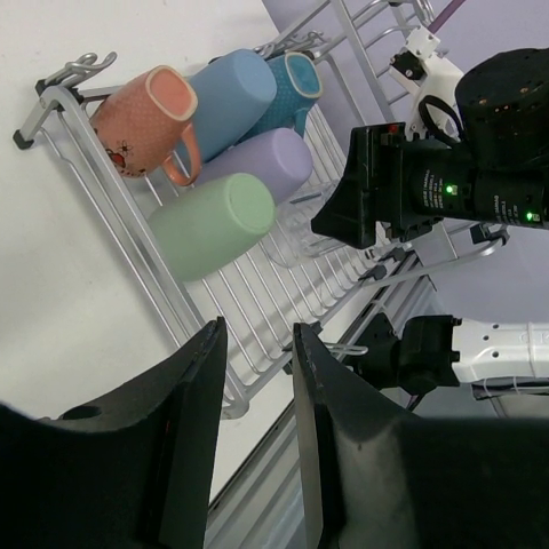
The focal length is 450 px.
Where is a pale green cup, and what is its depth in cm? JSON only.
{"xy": [217, 220], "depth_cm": 34.1}
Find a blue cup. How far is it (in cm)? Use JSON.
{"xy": [236, 88], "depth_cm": 38.8}
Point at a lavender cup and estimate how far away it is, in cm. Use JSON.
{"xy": [276, 154], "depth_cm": 39.1}
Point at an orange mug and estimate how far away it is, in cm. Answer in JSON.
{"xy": [138, 125], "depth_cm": 34.9}
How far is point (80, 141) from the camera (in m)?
0.43
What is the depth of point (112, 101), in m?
0.36
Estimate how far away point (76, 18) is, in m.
0.46
